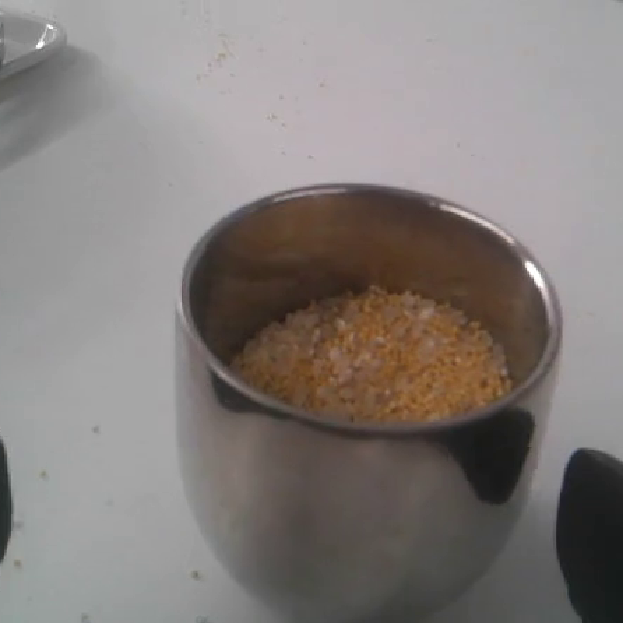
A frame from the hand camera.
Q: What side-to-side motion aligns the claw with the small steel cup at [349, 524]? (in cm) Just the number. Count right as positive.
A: +1
